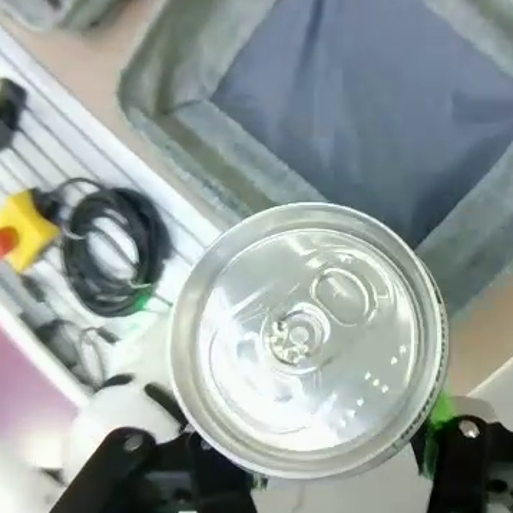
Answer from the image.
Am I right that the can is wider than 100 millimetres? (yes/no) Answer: No
